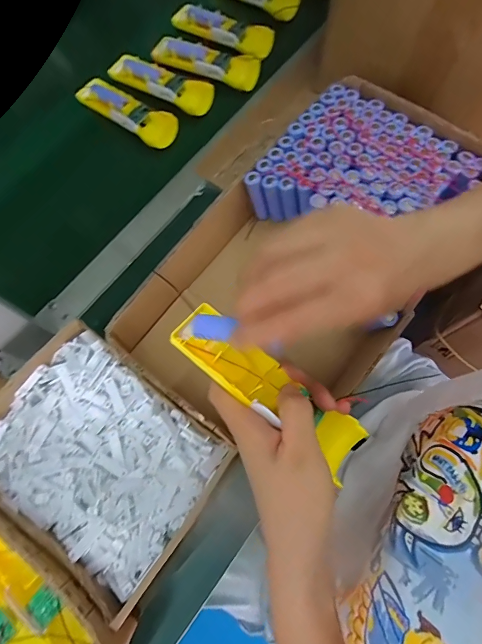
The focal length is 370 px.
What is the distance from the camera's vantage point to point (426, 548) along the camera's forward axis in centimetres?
21.2

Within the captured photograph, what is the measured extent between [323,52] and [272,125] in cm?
10.9

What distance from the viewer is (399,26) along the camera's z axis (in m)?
0.416

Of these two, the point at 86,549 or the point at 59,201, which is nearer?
the point at 86,549

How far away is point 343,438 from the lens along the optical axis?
29.3 cm

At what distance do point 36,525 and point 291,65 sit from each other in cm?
61.6

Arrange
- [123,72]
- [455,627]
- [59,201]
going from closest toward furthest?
[455,627]
[123,72]
[59,201]

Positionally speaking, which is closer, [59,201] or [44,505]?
[44,505]

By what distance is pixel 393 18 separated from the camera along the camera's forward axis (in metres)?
0.412

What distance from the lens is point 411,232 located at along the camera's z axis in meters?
0.244

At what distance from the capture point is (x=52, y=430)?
363mm

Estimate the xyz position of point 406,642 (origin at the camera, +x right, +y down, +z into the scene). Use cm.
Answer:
(8.4, 16.2, 19.0)

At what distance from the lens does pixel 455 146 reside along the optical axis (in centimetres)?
41.8

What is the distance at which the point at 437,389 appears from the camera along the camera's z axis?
0.354 metres

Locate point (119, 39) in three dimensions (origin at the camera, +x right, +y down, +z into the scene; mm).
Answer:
(-218, -505, 671)

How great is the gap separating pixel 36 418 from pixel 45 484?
61 mm

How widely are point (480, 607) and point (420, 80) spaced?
0.520 m

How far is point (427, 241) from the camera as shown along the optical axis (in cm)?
24.8

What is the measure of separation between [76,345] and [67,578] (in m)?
0.198

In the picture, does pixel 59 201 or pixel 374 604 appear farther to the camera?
pixel 59 201

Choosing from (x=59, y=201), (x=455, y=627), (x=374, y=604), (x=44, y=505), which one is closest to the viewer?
(x=455, y=627)

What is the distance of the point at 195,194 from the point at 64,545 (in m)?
0.410

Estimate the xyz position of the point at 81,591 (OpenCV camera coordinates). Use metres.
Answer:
(-0.128, 0.216, 0.301)
